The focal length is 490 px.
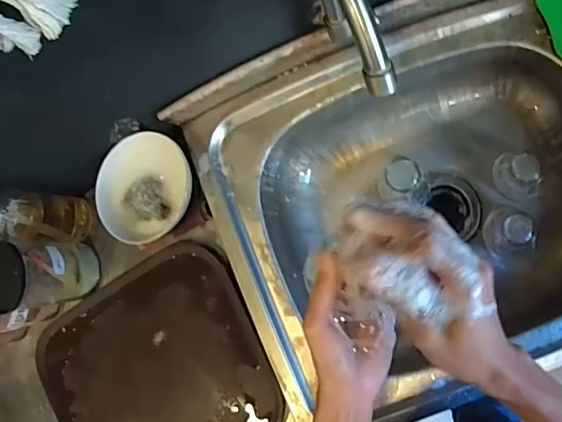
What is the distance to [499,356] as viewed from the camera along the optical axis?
313 mm

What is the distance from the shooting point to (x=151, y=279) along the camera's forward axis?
702 mm

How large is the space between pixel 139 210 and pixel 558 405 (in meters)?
0.562

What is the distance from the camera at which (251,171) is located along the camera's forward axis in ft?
2.186

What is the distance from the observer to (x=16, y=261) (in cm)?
56.4

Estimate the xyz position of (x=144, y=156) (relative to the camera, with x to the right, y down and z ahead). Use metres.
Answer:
(-0.194, -0.081, 0.677)

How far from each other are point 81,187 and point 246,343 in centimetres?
34.9

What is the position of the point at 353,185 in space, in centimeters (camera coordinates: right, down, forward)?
(10.8, -4.0, 74.0)

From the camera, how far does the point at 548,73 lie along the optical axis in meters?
0.615

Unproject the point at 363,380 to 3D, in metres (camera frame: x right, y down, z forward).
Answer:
(0.067, 0.138, 0.382)

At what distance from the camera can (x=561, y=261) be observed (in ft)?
2.114

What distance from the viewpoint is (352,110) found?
70.2 cm

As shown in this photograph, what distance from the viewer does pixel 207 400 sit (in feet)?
2.156

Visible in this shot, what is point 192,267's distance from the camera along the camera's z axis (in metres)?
0.687
